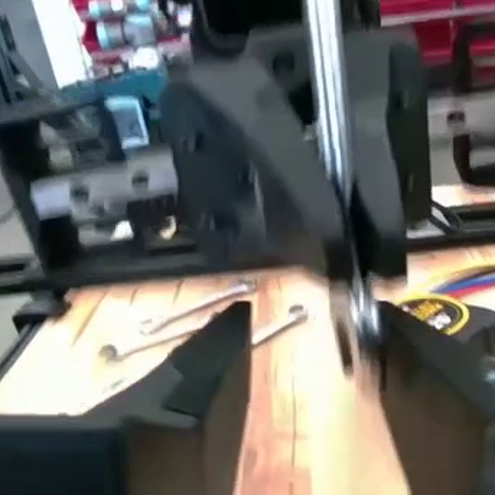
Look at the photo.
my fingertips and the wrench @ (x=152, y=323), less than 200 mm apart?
No.
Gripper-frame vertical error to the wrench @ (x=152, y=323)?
184 mm down.
